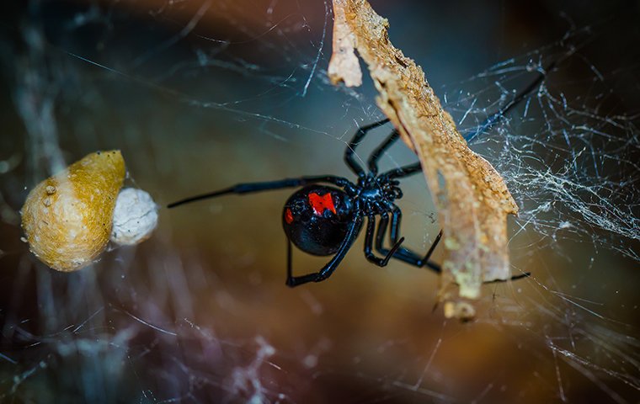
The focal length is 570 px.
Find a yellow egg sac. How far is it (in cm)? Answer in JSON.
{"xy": [74, 211], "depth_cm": 5.4}
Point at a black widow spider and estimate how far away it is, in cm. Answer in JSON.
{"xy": [353, 204], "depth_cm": 7.1}
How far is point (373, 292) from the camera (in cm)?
8.7
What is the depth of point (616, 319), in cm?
7.3
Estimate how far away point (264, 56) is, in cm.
9.1
